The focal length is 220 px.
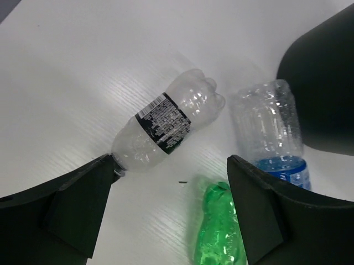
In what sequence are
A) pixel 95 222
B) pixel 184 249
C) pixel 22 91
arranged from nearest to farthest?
pixel 95 222 → pixel 22 91 → pixel 184 249

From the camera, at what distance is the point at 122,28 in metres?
0.259

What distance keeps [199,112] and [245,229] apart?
128 mm

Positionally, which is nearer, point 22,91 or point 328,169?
point 22,91

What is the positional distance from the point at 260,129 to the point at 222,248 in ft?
0.458

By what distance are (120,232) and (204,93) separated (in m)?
0.195

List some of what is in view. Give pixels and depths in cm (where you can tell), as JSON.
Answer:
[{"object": "clear black-labelled bottle", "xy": [166, 124]}, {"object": "blue-labelled bottle", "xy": [271, 132], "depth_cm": 24.1}, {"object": "table", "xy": [171, 209], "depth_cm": 27.5}, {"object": "green bottle", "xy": [222, 229], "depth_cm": 23.7}]

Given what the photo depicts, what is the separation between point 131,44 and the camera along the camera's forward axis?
0.262 m

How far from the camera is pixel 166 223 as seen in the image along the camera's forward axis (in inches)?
10.81

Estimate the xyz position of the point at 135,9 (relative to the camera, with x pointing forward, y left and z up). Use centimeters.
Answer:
(26.1, 5.2, 15.4)

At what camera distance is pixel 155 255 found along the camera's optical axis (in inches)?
10.77

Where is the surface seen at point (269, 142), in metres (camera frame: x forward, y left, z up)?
(0.244, -0.102, -0.008)

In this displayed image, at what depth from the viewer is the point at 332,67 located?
20.4 centimetres

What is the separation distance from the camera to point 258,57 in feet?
0.947

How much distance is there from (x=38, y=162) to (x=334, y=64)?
0.328 metres

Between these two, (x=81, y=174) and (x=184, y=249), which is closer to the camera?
(x=81, y=174)

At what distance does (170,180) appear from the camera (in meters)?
0.274

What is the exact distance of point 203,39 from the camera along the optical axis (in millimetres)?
276
